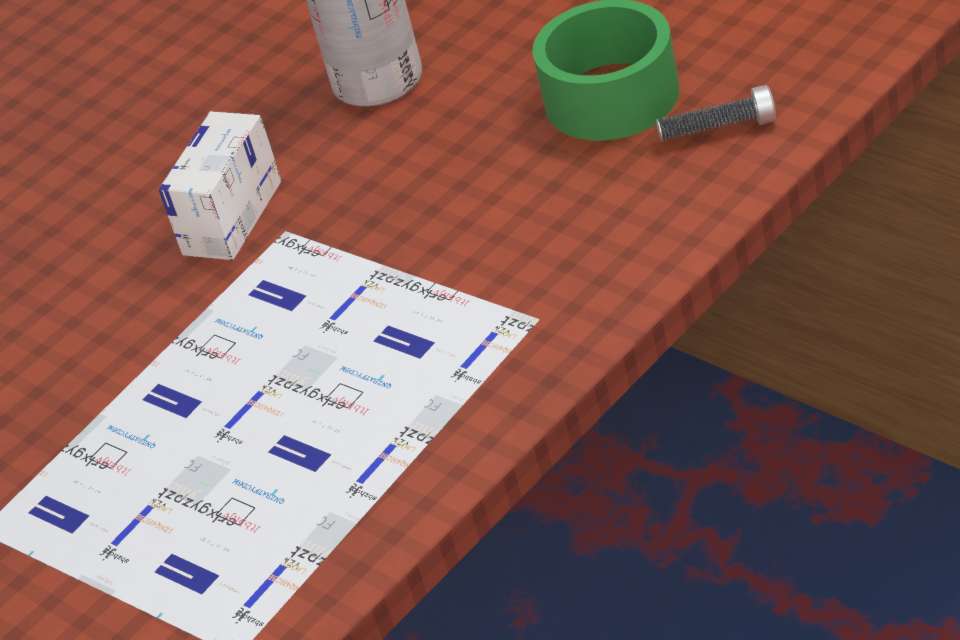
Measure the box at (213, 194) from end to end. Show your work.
Real size ≈ 10.3 cm
Edge pixels: (180, 249), (260, 118)
Size in the image = √((260 - 180)² + (249 - 118)²) = 153 px
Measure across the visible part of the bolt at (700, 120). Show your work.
Real size ≈ 7.7 cm
Edge pixels: (658, 131), (773, 102)
Size in the image = √((773 - 658)² + (131 - 102)²) = 119 px
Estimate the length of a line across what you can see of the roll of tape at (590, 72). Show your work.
Real size ≈ 9.0 cm
Edge pixels: (540, 84), (673, 55)
Size in the image = √((673 - 540)² + (84 - 55)²) = 136 px
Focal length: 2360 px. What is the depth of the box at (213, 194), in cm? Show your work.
Depth = focal length × real size / size in the image = 2360 × 10.3 / 153 = 158.9 cm
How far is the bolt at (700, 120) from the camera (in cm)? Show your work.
Depth = focal length × real size / size in the image = 2360 × 7.7 / 119 = 152.7 cm
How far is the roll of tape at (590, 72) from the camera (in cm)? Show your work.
Depth = focal length × real size / size in the image = 2360 × 9.0 / 136 = 156.2 cm
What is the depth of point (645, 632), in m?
2.18
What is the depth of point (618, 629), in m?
2.19
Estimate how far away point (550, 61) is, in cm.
160.4
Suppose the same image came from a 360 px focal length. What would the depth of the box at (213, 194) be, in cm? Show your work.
Depth = focal length × real size / size in the image = 360 × 10.3 / 153 = 24.2 cm
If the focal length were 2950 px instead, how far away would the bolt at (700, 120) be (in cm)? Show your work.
Depth = focal length × real size / size in the image = 2950 × 7.7 / 119 = 190.9 cm
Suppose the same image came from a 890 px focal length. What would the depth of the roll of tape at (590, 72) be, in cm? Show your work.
Depth = focal length × real size / size in the image = 890 × 9.0 / 136 = 58.9 cm
